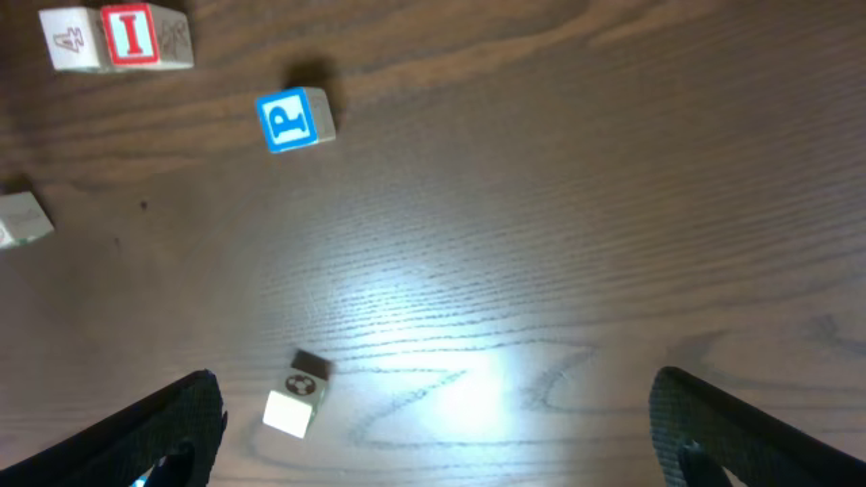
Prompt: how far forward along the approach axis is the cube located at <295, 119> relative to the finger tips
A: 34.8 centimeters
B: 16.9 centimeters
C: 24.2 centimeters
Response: B: 16.9 centimeters

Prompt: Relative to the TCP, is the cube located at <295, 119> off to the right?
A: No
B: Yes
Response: A: No

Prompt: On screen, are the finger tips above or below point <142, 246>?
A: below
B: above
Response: A: below

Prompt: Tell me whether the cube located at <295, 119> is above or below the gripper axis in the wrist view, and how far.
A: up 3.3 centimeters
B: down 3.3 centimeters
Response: A: up 3.3 centimeters

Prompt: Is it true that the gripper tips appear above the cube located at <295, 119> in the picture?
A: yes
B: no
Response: B: no

